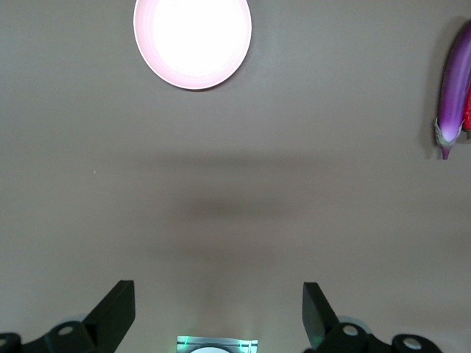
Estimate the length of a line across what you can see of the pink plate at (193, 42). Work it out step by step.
Physical size ≈ 18.8 cm
Edge pixels: (137, 44), (249, 44)
Size in pixels = 249 - 137 = 112 px
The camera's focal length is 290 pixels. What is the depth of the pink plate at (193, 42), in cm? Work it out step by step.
Distance = focal length · physical size / size in pixels = 290 · 18.8 / 112 = 48.7 cm
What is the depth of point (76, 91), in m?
0.523
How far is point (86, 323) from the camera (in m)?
0.114
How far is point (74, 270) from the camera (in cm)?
63.7
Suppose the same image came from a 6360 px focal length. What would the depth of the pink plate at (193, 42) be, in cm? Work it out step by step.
Distance = focal length · physical size / size in pixels = 6360 · 18.8 / 112 = 1067.6 cm
